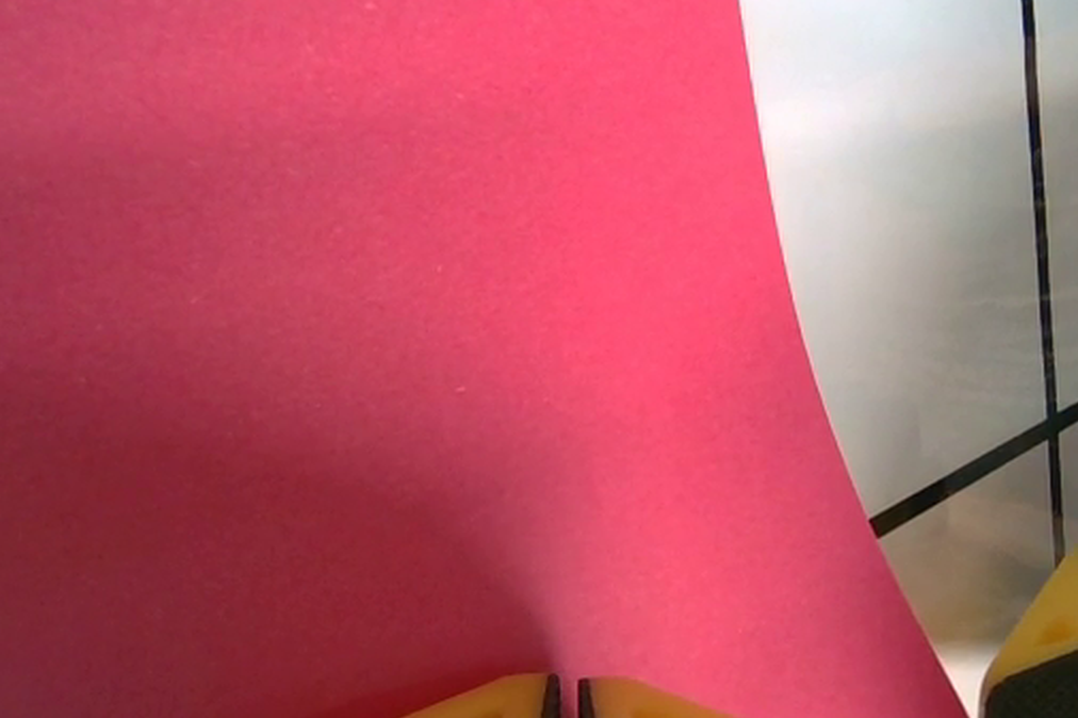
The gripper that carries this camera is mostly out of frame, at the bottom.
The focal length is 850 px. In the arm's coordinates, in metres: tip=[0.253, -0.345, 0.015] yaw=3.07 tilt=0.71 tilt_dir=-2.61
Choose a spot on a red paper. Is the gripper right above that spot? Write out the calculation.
Red paper: at (346, 369)
Going straight down, the gripper lands at: (542, 696)
Offset right in the picture ≈ -0.023 m
Offset up in the picture ≈ 0.039 m
Picture right, in the arm's axes = (cos(yaw), sin(yaw)) = (cos(3.07), sin(3.07)) = (-0.997, 0.072)
Picture up, in the arm's axes = (-sin(yaw), cos(yaw)) = (-0.072, -0.997)
Move = offset right * picture right + offset up * picture up = -0.023 * (-0.997, 0.072) + 0.039 * (-0.072, -0.997) = (0.020, -0.041) m
New position = tip + move = (0.253, -0.345) + (0.020, -0.041) = (0.273, -0.386) m
Length of the move = sqrt(0.020^2 + (-0.041)^2) = 0.046 m
Lined up (within 0.02 m)? 0.046 >= 0.02, so no
